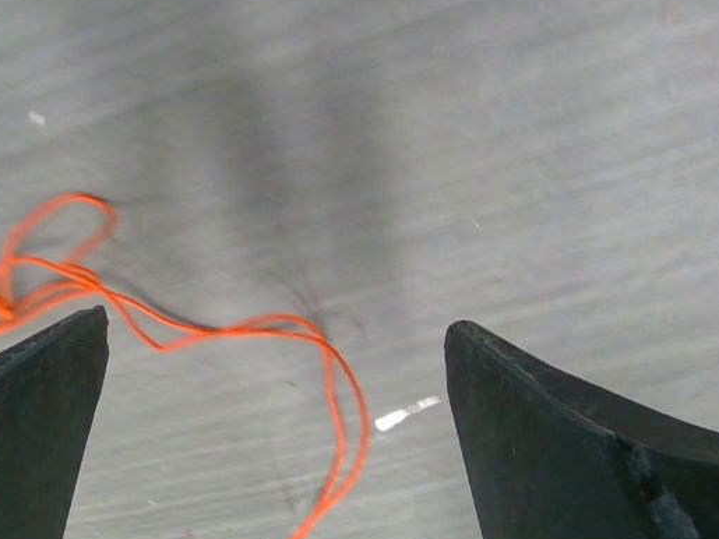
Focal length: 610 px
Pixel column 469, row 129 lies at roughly 19.3 cm from the camera.
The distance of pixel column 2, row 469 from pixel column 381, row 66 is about 14.8 cm.
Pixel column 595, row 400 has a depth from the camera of 9.8 cm.
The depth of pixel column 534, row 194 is 20.1 cm.
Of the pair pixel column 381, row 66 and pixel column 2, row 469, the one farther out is pixel column 381, row 66.
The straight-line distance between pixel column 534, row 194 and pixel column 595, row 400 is 11.4 cm.
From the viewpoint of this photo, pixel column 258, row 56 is 18.2 cm away.
